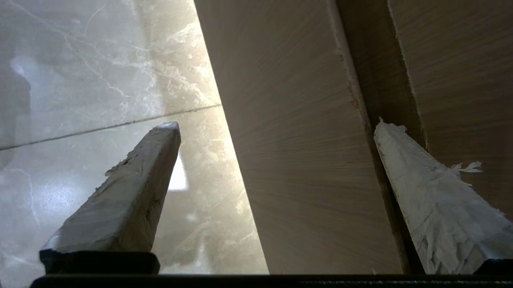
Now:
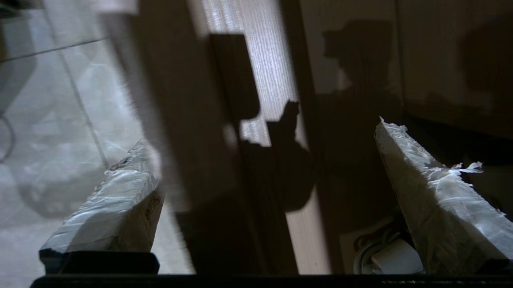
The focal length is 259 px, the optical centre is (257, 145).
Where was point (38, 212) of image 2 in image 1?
out of view
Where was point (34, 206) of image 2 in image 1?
out of view
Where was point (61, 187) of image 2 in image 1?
out of view
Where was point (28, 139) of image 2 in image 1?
out of view
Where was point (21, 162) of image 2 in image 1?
out of view
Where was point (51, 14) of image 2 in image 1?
out of view
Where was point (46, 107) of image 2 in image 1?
out of view
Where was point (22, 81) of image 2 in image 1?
out of view
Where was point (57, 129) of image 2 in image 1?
out of view
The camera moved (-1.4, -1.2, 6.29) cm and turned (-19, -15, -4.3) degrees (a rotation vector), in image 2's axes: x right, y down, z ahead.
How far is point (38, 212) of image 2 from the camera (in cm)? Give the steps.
Same point in image 1: out of view, so can't triangulate
Depth by eye ≈ 52.3 cm
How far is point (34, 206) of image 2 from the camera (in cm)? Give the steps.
Same point in image 1: out of view, so can't triangulate
Depth by eye ≈ 51.9 cm
